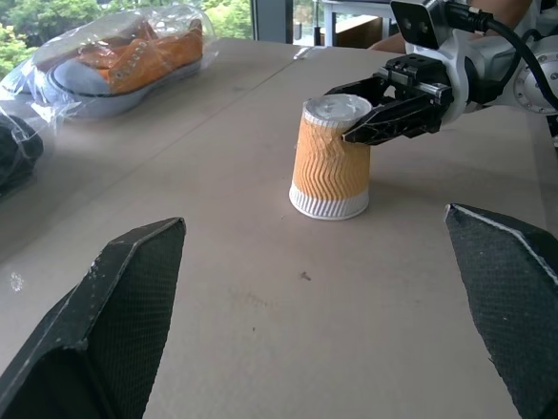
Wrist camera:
The camera's distance to the spot at <429, 21> comes out to 26.8 centimeters.
Straight-line distance, the spot at <322, 288> to the spot at <429, 21>: 20.6 centimeters.
The difference in camera distance, the spot at <89, 81> minus the spot at <322, 288>, is 20.9 centimeters.
The spot at <74, 196> and the spot at <187, 125> differ in depth, and the closer of them is the spot at <74, 196>.
The estimated depth of the spot at <269, 180> from the camera is 35.4 centimeters.
Relative to the camera, the spot at <494, 314> sits at a depth of 7.9 centimeters.
